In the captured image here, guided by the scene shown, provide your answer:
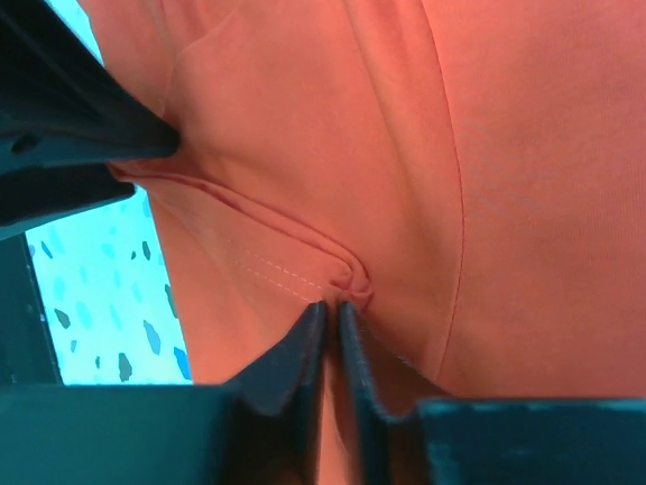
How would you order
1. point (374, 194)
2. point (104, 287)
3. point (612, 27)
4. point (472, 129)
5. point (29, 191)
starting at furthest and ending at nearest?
point (104, 287), point (29, 191), point (374, 194), point (472, 129), point (612, 27)

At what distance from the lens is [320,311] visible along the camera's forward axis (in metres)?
0.138

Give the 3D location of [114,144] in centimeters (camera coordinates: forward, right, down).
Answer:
(15.4, -7.2, -3.4)

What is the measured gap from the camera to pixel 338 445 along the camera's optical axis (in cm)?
15.8

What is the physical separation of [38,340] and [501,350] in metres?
0.316

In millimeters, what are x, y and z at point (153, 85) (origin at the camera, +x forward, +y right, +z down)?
(196, -74, -68)

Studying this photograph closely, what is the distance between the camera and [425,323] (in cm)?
14.1

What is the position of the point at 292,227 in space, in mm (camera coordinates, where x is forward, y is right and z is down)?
(163, -11, -5)

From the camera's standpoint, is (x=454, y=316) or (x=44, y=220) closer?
(x=454, y=316)

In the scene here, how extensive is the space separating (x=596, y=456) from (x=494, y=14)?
117 millimetres

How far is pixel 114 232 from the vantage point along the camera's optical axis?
24.6 centimetres

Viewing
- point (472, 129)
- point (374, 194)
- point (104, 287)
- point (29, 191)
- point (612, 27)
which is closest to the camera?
point (612, 27)

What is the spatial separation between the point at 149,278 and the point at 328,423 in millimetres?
129

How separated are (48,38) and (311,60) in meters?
0.088

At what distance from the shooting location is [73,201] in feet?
0.587

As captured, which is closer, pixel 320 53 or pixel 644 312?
pixel 644 312

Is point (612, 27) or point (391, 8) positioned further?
point (391, 8)

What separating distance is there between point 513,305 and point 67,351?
289 millimetres

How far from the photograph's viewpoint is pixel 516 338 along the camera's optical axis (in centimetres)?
12.5

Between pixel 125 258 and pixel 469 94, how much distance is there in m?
0.199

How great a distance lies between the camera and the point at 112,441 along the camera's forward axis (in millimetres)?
31

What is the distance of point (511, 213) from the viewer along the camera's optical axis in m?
0.121

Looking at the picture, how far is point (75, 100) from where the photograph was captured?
150mm
